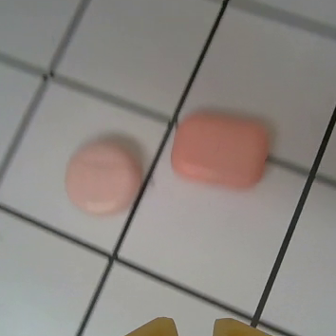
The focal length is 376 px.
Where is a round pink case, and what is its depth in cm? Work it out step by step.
Position in the image: (104, 174)
Endpoints: (64, 174), (143, 174)
Span in the image = 143 - 64 = 79 px
Physical span ≈ 5.0 cm
Depth = focal length * physical span / span in the image = 376 * 5.0 / 79 = 23.8 cm
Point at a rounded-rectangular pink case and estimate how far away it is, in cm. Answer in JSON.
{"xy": [219, 150], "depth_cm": 23.2}
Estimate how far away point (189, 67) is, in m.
0.263
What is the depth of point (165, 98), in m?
0.261
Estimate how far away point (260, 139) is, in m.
0.232
